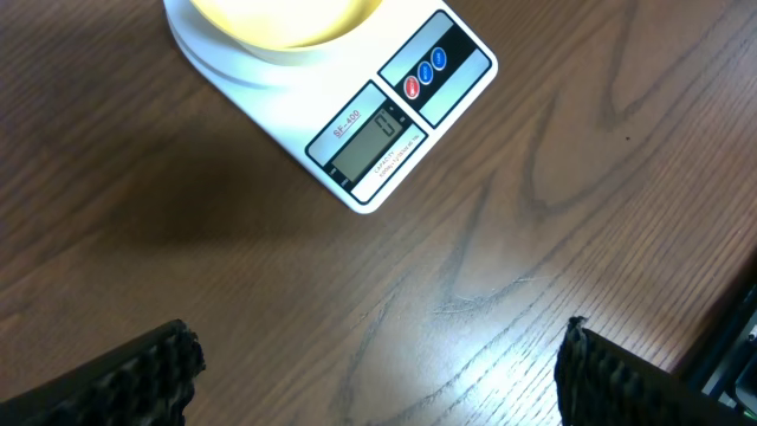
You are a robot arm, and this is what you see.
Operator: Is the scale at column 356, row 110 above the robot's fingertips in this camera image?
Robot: Yes.
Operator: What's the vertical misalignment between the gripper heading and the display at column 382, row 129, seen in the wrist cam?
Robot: Go 0.8 centimetres up.
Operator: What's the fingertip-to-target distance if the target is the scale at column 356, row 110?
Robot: 19.5 centimetres.
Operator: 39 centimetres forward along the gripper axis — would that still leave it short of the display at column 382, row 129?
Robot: no
